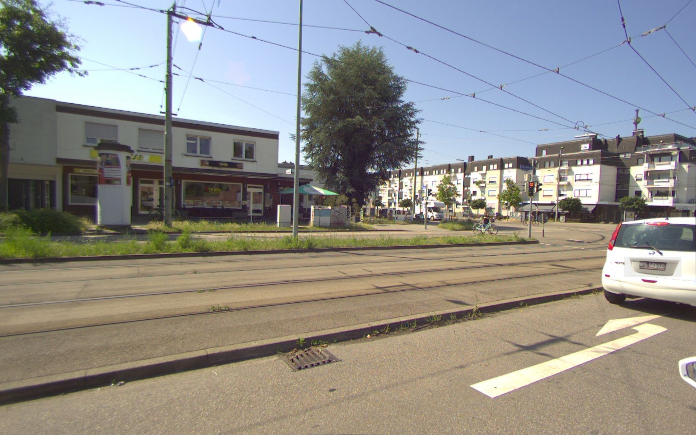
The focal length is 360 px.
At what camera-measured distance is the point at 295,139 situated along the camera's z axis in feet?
39.4

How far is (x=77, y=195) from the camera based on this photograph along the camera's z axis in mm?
23963

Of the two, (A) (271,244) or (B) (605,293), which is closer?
(B) (605,293)

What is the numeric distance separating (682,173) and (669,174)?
1660mm

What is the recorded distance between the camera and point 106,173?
682 inches

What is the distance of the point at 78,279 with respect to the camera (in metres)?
6.49

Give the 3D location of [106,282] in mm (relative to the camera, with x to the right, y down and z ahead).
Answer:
(-4302, 1060, 6283)

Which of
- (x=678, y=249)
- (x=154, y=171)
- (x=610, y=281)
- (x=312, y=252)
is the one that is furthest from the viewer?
(x=154, y=171)

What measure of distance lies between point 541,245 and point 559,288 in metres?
9.63

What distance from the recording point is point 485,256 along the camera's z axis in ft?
38.1

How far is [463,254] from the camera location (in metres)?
11.7

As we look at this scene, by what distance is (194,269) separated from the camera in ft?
25.7

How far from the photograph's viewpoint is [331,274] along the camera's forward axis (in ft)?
24.9

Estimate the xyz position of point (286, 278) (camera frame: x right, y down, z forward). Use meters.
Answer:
(-1.28, 1.12, 7.11)

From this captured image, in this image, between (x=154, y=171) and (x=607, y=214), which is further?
(x=607, y=214)

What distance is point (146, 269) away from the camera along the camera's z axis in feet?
25.3

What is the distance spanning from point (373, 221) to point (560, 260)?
19.1 m

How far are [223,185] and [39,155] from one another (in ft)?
45.2

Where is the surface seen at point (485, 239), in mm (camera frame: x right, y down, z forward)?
(6175, 829, 16301)

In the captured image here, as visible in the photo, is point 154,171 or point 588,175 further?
point 588,175

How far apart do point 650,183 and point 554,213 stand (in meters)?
15.8

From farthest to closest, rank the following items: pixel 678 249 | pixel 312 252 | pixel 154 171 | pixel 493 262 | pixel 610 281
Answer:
pixel 154 171
pixel 312 252
pixel 493 262
pixel 610 281
pixel 678 249

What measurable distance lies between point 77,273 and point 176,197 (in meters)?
21.6
